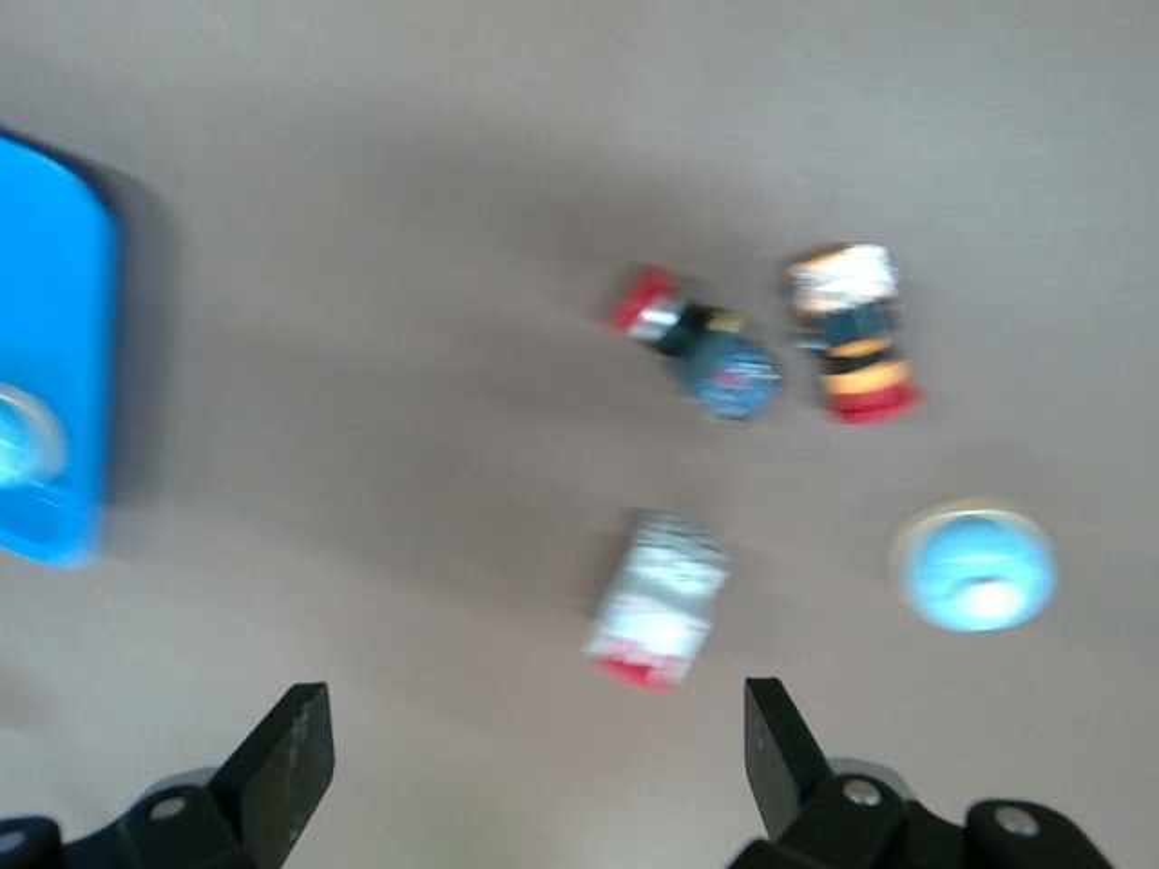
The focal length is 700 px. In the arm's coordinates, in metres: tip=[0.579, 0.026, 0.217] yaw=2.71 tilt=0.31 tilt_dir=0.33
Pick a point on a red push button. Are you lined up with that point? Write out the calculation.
Red push button: at (698, 350)
Spot straight below the gripper: (654, 415)
Offset right in the picture ≈ 0.024 m
Offset up in the picture ≈ 0.042 m
Picture right, in the arm's axes = (cos(yaw), sin(yaw)) = (cos(2.71), sin(2.71)) = (-0.908, 0.418)
Picture up, in the arm's axes = (-sin(yaw), cos(yaw)) = (-0.418, -0.908)
Move = offset right × picture right + offset up × picture up = 0.024 × (-0.908, 0.418) + 0.042 × (-0.418, -0.908) = (-0.039, -0.028) m
Goal = tip + move = (0.579, 0.026) + (-0.039, -0.028) = (0.540, -0.002) m
Distance to move = √((-0.039)² + (-0.028)²) = 0.048 m
Lined up (within 0.02 m)? 0.048 ≥ 0.02, so no
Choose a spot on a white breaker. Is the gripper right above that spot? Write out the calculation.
White breaker: at (661, 600)
Spot straight below the gripper: (654, 415)
Offset right in the picture ≈ 0.013 m
Offset up in the picture ≈ -0.076 m
Picture right, in the arm's axes = (cos(yaw), sin(yaw)) = (cos(2.71), sin(2.71)) = (-0.908, 0.418)
Picture up, in the arm's axes = (-sin(yaw), cos(yaw)) = (-0.418, -0.908)
Move = offset right × picture right + offset up × picture up = 0.013 × (-0.908, 0.418) + (-0.076) × (-0.418, -0.908) = (0.020, 0.074) m
Goal = tip + move = (0.579, 0.026) + (0.020, 0.074) = (0.599, 0.100) m
Distance to move = √(0.020² + 0.074²) = 0.077 m
Lined up (within 0.02 m)? 0.077 ≥ 0.02, so no
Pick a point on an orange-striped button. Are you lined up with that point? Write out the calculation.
Orange-striped button: at (852, 334)
Spot straight below the gripper: (654, 415)
Offset right in the picture ≈ 0.090 m
Offset up in the picture ≈ 0.050 m
Picture right, in the arm's axes = (cos(yaw), sin(yaw)) = (cos(2.71), sin(2.71)) = (-0.908, 0.418)
Picture up, in the arm's axes = (-sin(yaw), cos(yaw)) = (-0.418, -0.908)
Move = offset right × picture right + offset up × picture up = 0.090 × (-0.908, 0.418) + 0.050 × (-0.418, -0.908) = (-0.103, -0.008) m
Goal = tip + move = (0.579, 0.026) + (-0.103, -0.008) = (0.476, 0.018) m
Distance to move = √((-0.103)² + (-0.008)²) = 0.103 m
Lined up (within 0.02 m)? 0.103 ≥ 0.02, so no
